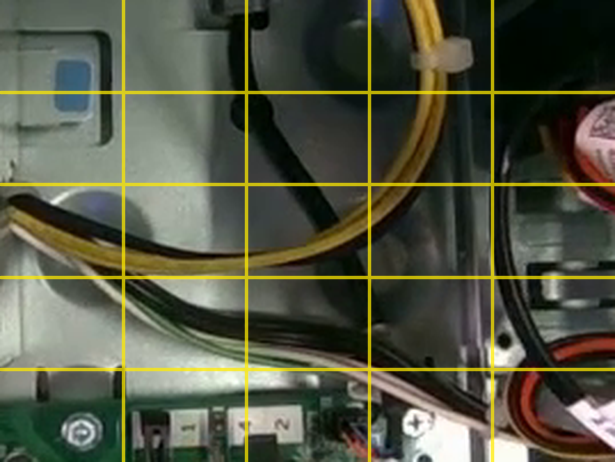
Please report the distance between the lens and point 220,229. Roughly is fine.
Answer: 210mm
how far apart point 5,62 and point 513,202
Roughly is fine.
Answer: 119mm
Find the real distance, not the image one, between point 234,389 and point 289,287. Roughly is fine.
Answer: 27mm
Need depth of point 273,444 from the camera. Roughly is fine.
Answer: 194mm
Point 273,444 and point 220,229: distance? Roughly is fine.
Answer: 50mm
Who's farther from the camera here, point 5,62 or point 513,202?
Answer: Point 513,202
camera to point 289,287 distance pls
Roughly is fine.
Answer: 211mm
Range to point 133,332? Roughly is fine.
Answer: 202mm
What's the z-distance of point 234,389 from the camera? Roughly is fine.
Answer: 204mm
